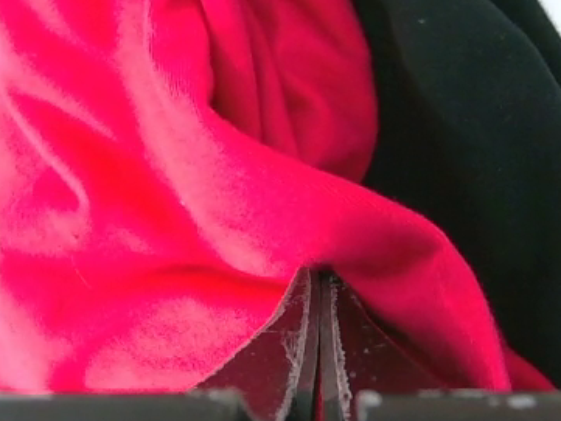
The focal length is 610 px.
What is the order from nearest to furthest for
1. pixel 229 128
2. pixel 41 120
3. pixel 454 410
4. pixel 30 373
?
pixel 454 410
pixel 229 128
pixel 41 120
pixel 30 373

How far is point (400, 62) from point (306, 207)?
41 millimetres

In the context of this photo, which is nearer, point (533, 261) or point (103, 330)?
point (533, 261)

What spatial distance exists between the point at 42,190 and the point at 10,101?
0.087 feet

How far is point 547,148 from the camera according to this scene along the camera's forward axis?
0.123m

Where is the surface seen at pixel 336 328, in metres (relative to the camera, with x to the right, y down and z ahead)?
(0.010, 0.020, 0.105)

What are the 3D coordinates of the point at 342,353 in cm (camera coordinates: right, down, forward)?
(1.0, 2.2, 9.3)

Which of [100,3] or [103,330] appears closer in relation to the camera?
[100,3]

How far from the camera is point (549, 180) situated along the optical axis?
4.89 inches

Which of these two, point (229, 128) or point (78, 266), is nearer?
point (229, 128)

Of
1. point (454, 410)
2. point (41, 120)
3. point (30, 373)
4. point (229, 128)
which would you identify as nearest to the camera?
point (454, 410)

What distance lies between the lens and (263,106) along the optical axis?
0.131 meters

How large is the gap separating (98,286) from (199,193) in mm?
50

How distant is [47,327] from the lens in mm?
166

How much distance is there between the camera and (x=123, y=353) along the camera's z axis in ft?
0.517

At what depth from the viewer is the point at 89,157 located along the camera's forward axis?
0.484 ft

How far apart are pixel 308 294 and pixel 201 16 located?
0.205ft

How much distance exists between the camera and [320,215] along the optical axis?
12.0 centimetres

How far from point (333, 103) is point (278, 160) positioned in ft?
0.077

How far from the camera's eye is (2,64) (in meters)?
0.145

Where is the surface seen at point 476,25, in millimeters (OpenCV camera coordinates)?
(41, -39, 125)

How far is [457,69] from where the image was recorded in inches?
4.99
